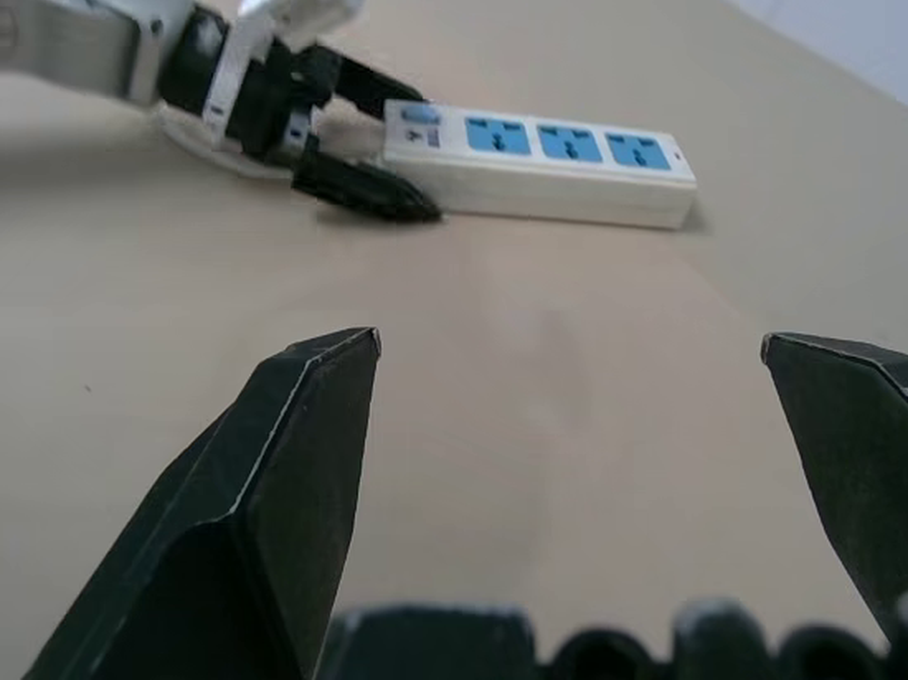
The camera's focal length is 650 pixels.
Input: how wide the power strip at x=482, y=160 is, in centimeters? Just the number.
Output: 6.0
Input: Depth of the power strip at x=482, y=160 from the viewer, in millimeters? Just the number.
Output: 348
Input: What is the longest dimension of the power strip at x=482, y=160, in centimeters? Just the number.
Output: 18.1
